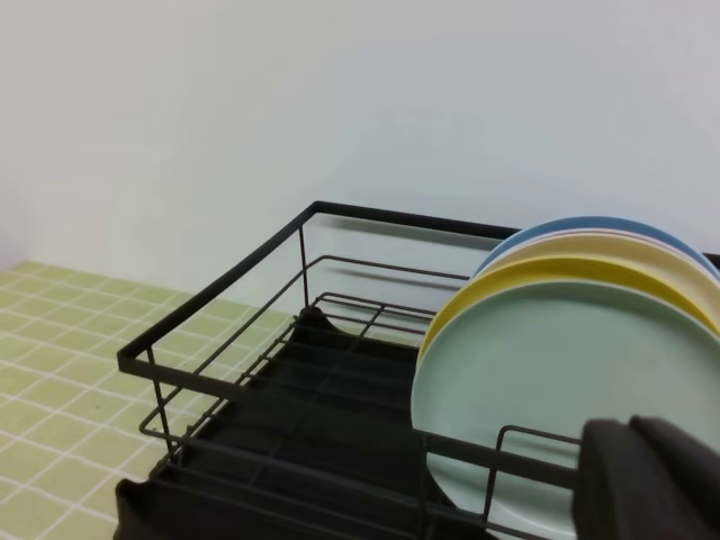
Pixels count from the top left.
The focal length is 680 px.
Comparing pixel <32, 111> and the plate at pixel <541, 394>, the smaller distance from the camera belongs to the plate at pixel <541, 394>.
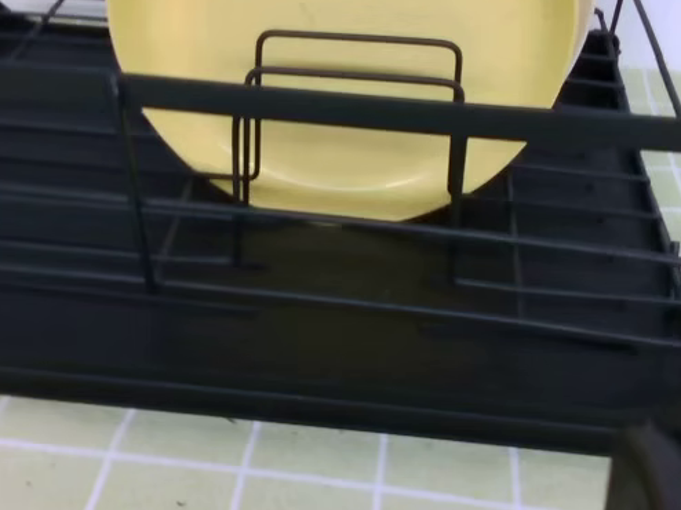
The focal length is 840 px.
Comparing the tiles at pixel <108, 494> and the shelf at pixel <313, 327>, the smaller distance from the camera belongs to the tiles.
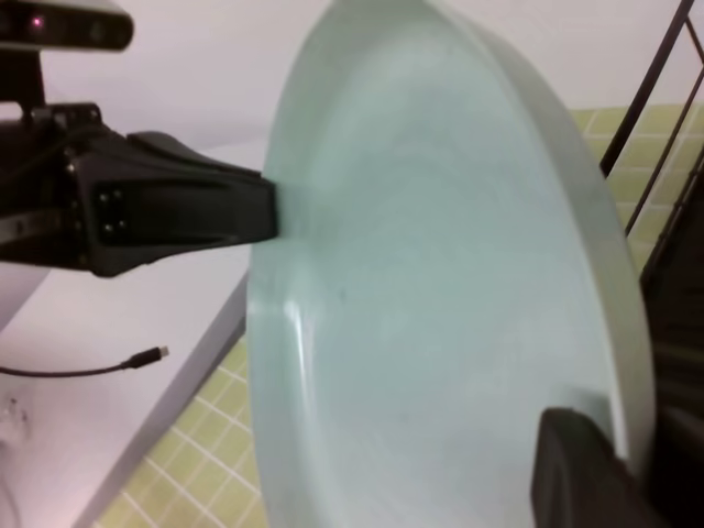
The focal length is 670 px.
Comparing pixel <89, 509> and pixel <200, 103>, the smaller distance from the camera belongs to pixel <89, 509>.
